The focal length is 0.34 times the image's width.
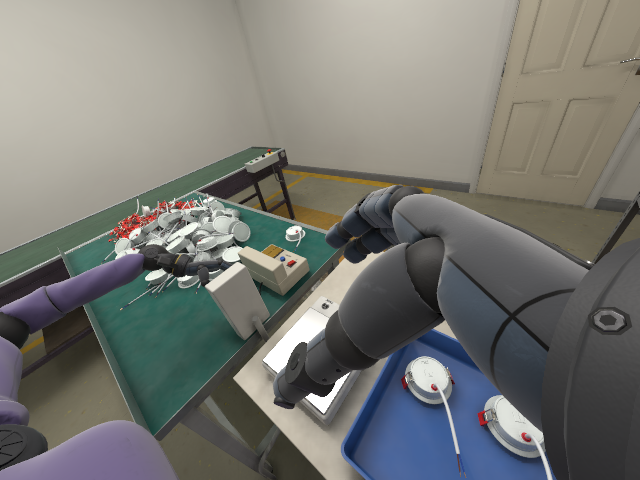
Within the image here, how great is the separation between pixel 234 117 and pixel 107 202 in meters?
1.855

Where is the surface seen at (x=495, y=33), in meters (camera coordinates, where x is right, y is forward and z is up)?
(1.298, 1.751, 1.527)

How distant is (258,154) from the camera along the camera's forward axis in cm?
231.9

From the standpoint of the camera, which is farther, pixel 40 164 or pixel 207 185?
pixel 40 164

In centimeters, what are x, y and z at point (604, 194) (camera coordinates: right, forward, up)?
(224.4, 186.8, 35.9)

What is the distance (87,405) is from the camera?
4.529 ft

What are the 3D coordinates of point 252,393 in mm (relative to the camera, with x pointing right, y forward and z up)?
(-158, 556, -360)

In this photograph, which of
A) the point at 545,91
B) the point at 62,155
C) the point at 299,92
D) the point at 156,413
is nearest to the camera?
the point at 156,413

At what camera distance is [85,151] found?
7.448ft

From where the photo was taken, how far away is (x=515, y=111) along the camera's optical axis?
6.317ft

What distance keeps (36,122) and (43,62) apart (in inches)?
19.17

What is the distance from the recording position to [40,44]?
191.9 centimetres

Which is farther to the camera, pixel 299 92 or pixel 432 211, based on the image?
pixel 299 92

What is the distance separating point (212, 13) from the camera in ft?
9.092

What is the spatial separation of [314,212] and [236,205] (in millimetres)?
1366

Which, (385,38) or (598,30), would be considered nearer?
(598,30)

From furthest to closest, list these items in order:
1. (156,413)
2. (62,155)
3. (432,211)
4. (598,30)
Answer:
(62,155) → (598,30) → (156,413) → (432,211)

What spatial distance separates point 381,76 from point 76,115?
2898mm

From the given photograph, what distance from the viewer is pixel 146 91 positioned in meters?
2.499

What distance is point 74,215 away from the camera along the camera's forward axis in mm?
2326

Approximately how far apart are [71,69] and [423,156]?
338.5 cm

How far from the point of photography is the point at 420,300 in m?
0.067

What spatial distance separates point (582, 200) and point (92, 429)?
3.024 metres
